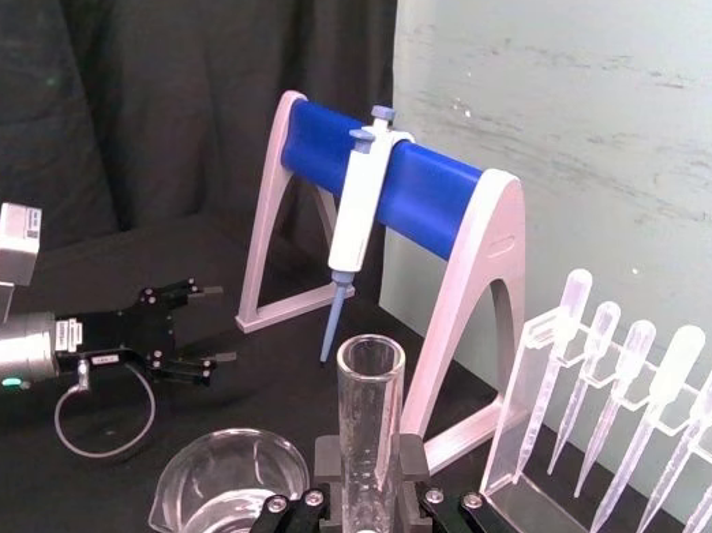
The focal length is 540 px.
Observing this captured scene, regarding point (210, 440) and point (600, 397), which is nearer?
point (210, 440)

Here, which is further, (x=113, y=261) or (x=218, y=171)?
(x=218, y=171)

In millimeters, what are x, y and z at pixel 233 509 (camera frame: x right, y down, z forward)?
(-92, 183, 393)

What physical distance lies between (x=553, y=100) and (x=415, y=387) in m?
0.507

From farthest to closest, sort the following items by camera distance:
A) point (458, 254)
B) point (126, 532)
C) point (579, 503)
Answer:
point (579, 503) > point (126, 532) > point (458, 254)

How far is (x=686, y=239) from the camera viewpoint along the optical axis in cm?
67.3

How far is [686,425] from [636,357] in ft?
0.146

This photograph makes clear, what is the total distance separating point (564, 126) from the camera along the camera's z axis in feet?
2.465

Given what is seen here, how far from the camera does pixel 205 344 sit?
0.626 metres

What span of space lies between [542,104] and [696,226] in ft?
0.836

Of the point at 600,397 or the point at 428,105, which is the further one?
the point at 428,105

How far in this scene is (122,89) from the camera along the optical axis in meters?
0.769

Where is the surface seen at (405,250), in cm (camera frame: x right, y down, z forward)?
(9.9, -3.3, 109.9)

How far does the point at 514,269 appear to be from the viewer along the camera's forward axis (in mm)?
415

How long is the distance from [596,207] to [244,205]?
0.567 meters

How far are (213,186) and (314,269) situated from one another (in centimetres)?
26.7

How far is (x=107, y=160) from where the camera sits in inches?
31.54

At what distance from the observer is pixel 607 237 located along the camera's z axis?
2.468 ft

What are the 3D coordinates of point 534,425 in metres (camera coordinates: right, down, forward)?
(0.138, 0.124, 0.419)

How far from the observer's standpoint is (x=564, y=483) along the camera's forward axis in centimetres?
48.0

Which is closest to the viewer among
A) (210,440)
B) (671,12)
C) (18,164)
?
(210,440)

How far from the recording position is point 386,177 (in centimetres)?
44.9

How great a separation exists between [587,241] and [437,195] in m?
0.453
